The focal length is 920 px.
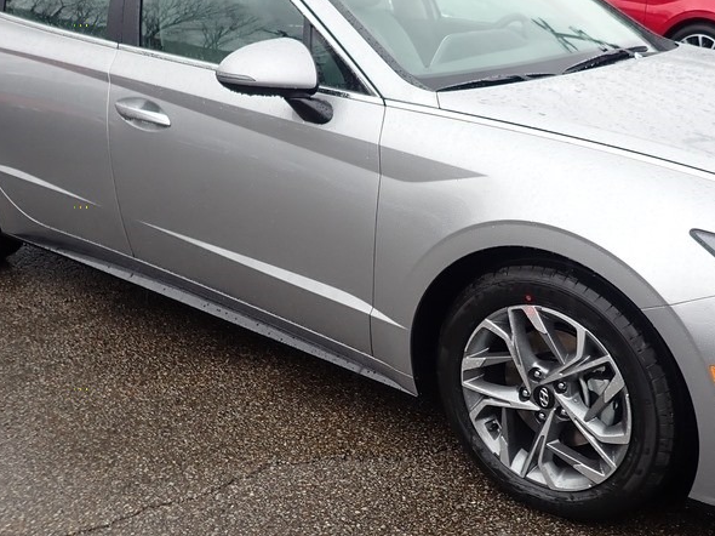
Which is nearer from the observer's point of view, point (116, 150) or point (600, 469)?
point (600, 469)

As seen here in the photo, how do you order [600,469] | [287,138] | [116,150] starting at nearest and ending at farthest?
[600,469], [287,138], [116,150]

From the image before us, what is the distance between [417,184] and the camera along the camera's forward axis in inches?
99.8

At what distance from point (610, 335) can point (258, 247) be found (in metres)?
1.24

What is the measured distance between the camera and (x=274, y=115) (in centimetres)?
285

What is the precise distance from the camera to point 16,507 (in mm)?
2739

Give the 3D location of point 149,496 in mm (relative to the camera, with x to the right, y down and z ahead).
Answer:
(-596, 661, 2754)

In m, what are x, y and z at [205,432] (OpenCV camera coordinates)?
(-0.49, 0.54, 3.09)

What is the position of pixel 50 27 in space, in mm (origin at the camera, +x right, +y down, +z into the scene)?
(-1181, -933, 3676)

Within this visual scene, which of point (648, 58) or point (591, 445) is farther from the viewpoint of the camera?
point (648, 58)

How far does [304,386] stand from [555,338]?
4.05 feet

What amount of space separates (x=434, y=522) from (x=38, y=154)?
2.16 metres

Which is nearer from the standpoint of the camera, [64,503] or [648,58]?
[64,503]

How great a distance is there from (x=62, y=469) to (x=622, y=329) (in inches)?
69.1

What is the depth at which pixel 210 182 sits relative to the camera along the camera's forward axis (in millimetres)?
3060

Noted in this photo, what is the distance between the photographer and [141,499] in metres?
2.74

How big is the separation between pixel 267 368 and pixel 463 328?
1162 millimetres

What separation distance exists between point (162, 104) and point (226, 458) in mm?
1194

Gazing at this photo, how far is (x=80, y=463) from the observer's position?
9.64 feet

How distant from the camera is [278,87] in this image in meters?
2.64

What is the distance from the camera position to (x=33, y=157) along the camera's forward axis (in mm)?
3729

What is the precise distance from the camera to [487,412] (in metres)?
2.62

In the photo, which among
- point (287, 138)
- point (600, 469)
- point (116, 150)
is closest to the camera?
point (600, 469)
